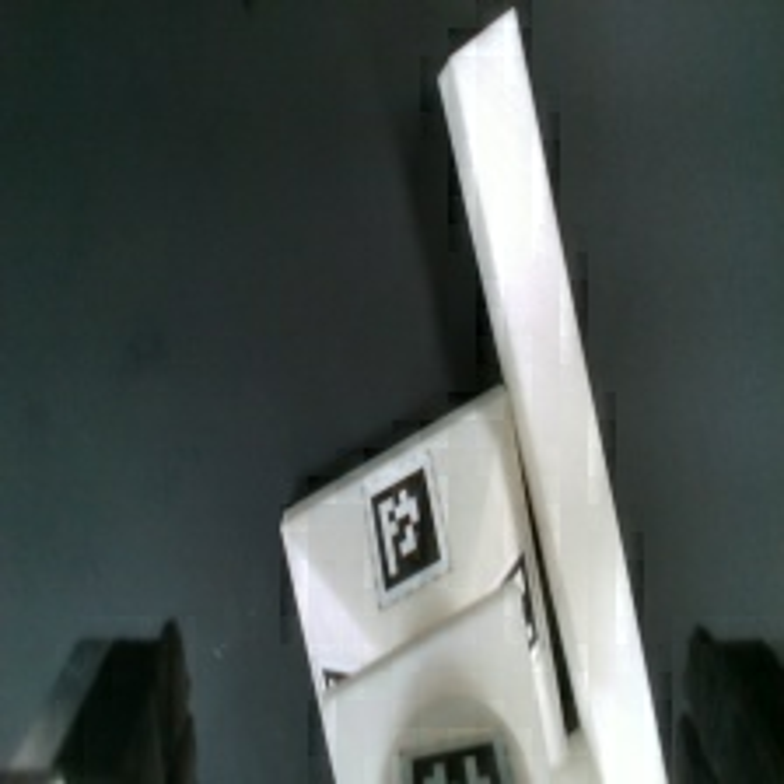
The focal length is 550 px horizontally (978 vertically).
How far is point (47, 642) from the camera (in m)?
0.205
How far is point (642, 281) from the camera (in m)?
0.200
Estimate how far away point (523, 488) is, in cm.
19.7
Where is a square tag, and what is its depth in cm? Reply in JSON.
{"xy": [404, 516], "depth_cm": 19.1}
